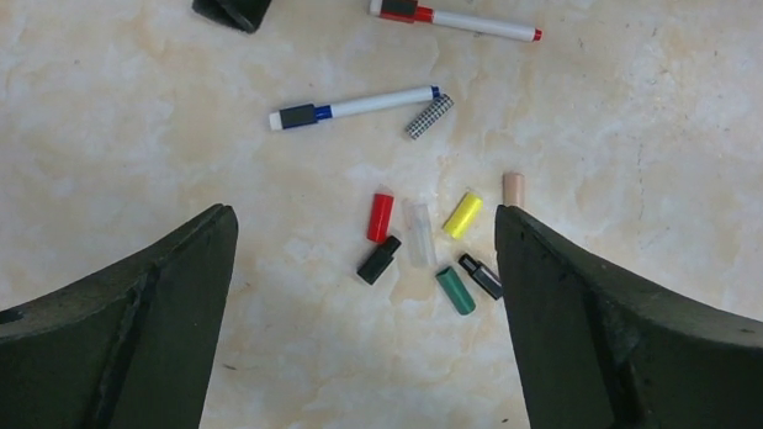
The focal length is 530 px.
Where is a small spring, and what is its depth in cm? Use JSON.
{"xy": [440, 106], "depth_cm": 34.7}
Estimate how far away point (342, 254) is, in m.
0.35
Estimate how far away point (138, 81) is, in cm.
35.7
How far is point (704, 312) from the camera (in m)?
0.08
